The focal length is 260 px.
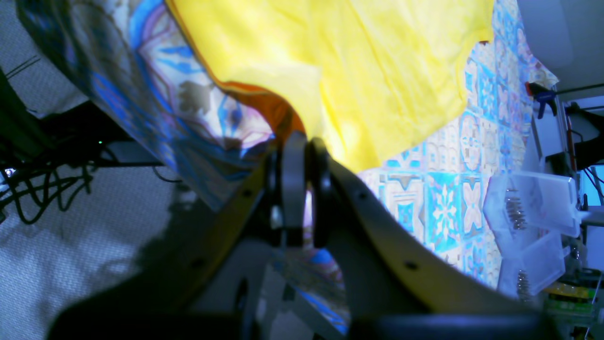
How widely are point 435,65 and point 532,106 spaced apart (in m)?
0.618

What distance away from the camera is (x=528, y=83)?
659 mm

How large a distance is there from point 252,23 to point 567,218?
51.9 cm

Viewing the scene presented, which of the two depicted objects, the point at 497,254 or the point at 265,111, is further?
the point at 497,254

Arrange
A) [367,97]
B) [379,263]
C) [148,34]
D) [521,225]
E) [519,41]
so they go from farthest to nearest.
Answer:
1. [519,41]
2. [521,225]
3. [367,97]
4. [148,34]
5. [379,263]

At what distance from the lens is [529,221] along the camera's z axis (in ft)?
1.367

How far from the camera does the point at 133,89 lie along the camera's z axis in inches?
4.99

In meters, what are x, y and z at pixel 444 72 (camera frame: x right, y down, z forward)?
(0.149, -0.102, 0.271)

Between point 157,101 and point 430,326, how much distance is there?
0.139 meters

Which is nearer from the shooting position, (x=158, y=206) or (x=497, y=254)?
(x=497, y=254)

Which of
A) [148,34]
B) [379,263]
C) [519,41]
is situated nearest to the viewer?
[379,263]

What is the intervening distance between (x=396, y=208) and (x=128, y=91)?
0.720ft

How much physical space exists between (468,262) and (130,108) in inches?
16.00

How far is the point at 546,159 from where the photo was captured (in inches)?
29.95

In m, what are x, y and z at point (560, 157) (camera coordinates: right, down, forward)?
(0.818, -0.040, 0.810)

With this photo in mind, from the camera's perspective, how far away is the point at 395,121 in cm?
21.8

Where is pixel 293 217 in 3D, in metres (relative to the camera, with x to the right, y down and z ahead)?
(-0.003, 0.018, 0.096)

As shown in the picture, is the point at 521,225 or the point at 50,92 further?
the point at 50,92

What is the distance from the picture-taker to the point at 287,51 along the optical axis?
0.474ft

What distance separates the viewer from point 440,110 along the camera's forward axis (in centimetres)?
26.7

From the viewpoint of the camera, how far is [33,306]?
0.590 m

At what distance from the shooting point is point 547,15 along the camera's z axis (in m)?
0.611

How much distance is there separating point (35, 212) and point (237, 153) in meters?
0.764
